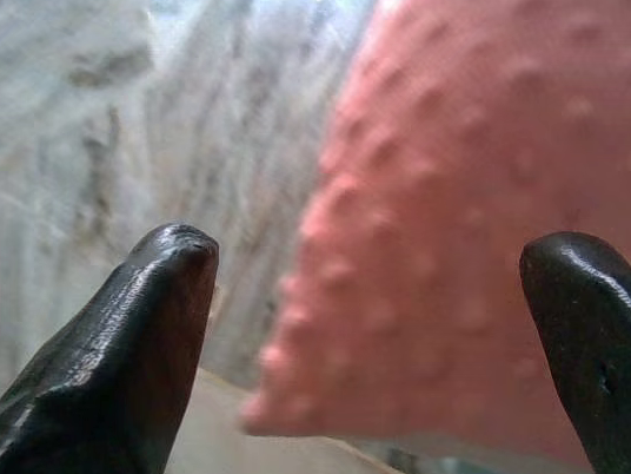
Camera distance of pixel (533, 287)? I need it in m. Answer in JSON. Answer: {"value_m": 0.094}
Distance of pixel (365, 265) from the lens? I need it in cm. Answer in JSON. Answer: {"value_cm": 14.2}
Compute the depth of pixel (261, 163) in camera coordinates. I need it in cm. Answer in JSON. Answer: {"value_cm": 66.5}
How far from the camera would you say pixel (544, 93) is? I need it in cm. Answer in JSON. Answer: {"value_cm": 12.5}
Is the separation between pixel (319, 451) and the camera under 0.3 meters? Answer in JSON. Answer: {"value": false}
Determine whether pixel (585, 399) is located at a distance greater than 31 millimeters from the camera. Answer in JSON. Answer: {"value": true}
